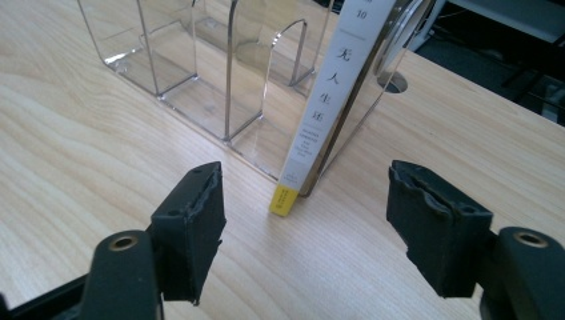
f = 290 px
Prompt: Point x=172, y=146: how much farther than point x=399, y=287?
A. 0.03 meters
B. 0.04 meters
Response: B

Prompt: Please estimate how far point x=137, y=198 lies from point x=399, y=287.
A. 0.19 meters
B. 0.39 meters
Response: A

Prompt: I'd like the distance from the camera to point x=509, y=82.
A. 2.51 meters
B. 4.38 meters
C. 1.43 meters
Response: C

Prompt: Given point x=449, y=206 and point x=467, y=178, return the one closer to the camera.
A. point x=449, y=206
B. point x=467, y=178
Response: A

